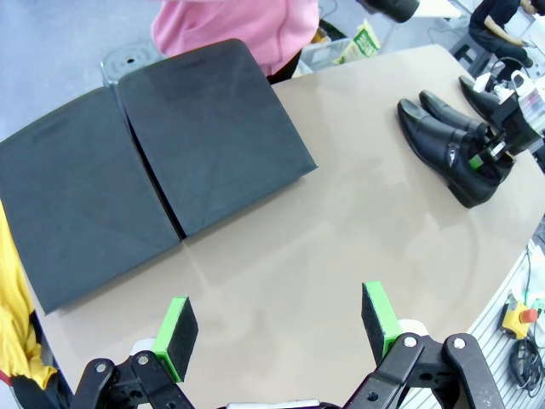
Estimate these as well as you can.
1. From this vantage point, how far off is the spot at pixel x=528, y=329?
About 56.3 cm.
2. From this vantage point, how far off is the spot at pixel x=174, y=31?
About 50.0 cm.
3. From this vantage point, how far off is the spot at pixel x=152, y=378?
About 8.3 cm.
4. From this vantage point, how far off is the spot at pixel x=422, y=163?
About 57.5 cm.
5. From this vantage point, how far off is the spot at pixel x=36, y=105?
About 147.5 cm.
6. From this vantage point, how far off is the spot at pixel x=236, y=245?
About 44.9 cm.
